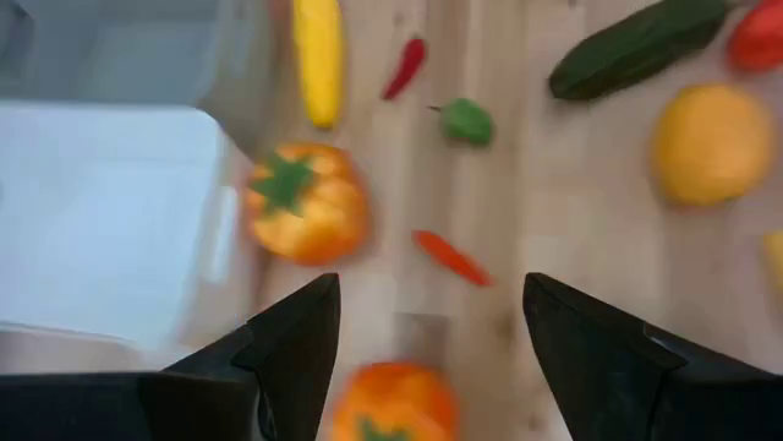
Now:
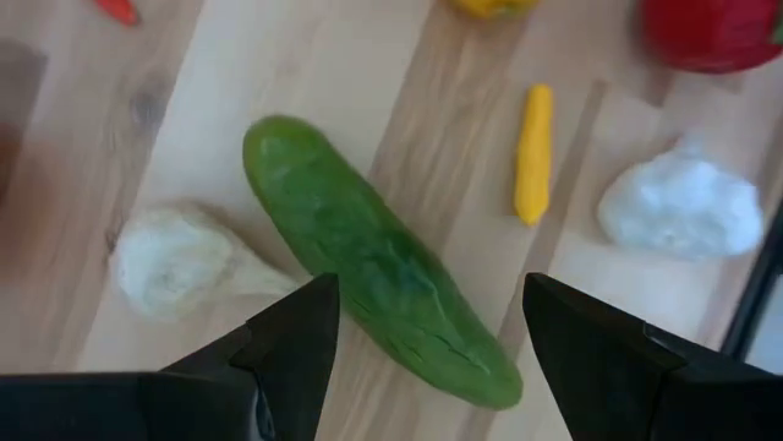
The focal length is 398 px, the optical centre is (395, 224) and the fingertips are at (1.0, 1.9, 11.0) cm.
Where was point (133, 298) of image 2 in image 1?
out of view
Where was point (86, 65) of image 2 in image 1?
[469, 317]
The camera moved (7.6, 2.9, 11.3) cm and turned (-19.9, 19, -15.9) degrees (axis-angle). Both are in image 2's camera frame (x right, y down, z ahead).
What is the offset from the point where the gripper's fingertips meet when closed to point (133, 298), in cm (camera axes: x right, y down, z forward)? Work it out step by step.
Same point in image 1: out of view, so can't triangulate
Depth: about 13.0 cm
Right of the camera = (x - centre x) * depth / focal length = (133 - 395) * 13.0 / 398 = -8.6 cm
Down from the camera = (y - centre y) * depth / focal length = (298 - 224) * 13.0 / 398 = 2.4 cm
From the fingertips = (right, down, depth) - fingertips = (-8.6, 2.4, 13.0) - (1.0, 1.9, 11.0) = (-9.6, 0.5, 2.0) cm
Between the fingers? no
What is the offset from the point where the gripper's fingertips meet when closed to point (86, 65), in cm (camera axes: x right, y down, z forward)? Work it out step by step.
Same point in image 1: (469, 317)
Lens distortion: small
With the camera's turn undone = (469, 317) rotated by (19.9, -19, 15.9) degrees = (327, 175)
Parallax in x = 327 - 86 = 241 px
Pixels from centre = 327 - 395 = -68 px
Depth = (focal length * move right - pixels from centre * move ahead) / parallax = (398 * 7.6 - (-68) * 11.3) / 241 = (3024.8 - (-768.4)) / 241 = 3793.2 / 241 = 15.7 cm
Right of the camera: about -12.4 cm
Down from the camera: about -6.4 cm
From the fingertips = (right, down, depth) - fingertips = (-12.4, -6.4, 15.7) - (1.0, 1.9, 11.0) = (-13.4, -8.3, 4.7) cm
Between the fingers? no
